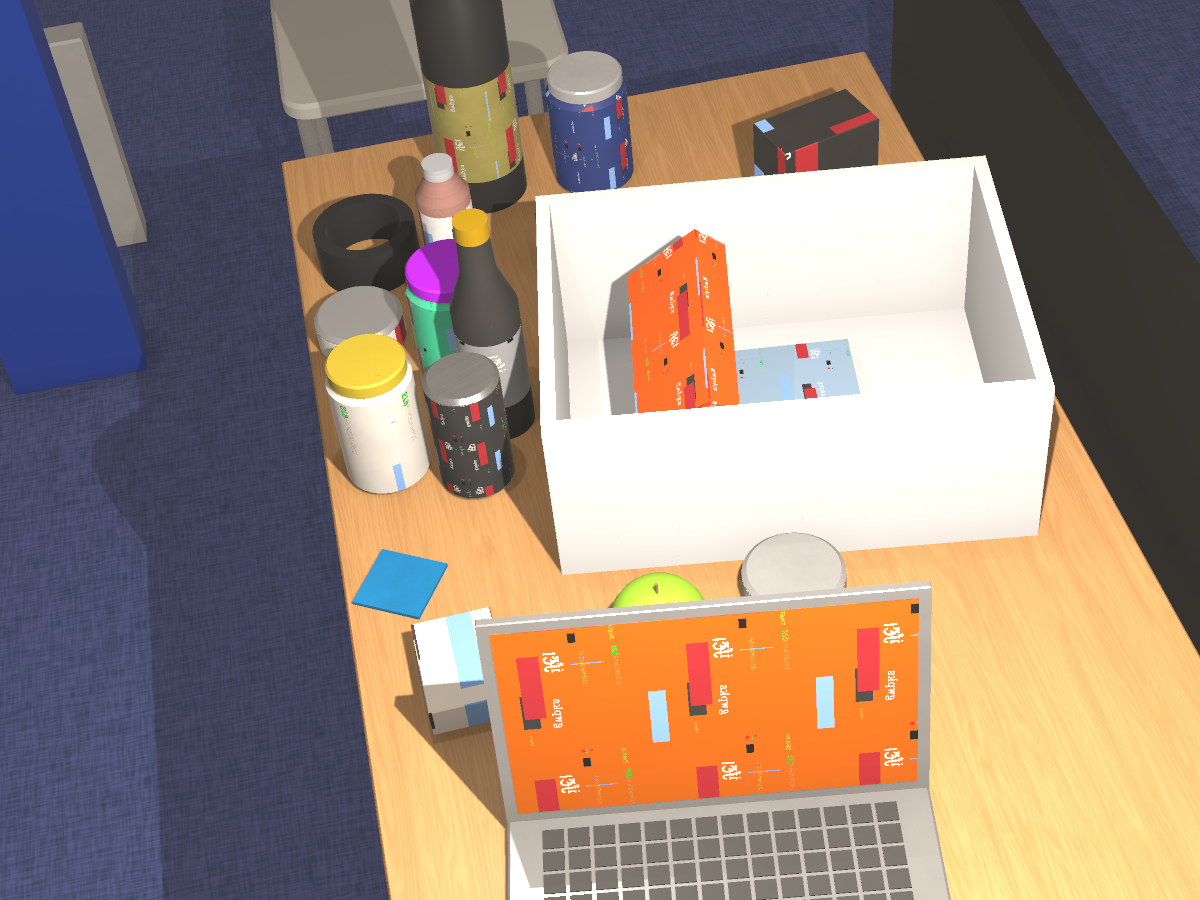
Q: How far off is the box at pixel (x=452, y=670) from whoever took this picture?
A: The camera is 1.51 m from the box at pixel (x=452, y=670).
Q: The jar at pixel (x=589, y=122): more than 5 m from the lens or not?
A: nope
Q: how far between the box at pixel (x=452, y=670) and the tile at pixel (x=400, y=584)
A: 0.13 m or so.
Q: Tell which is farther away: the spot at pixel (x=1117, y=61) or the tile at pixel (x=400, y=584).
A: I think the spot at pixel (x=1117, y=61).
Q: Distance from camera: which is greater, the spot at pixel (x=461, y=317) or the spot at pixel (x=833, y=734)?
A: That would be the spot at pixel (x=461, y=317).
